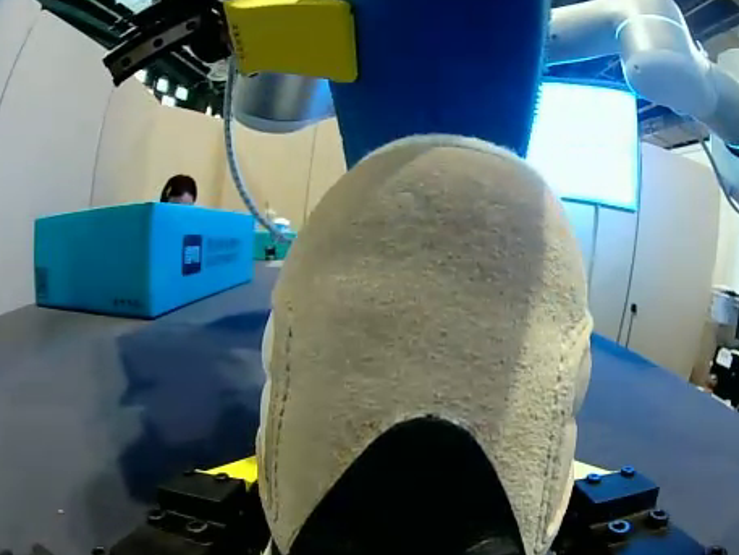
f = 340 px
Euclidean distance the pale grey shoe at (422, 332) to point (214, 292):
53.6 centimetres
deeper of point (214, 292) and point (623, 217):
point (623, 217)
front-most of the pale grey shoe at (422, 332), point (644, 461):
the pale grey shoe at (422, 332)
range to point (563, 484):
6.1 centimetres
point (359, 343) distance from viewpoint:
6.9 centimetres
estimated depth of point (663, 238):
175.8 centimetres
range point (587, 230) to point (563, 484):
200.4 centimetres
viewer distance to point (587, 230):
164.7 centimetres
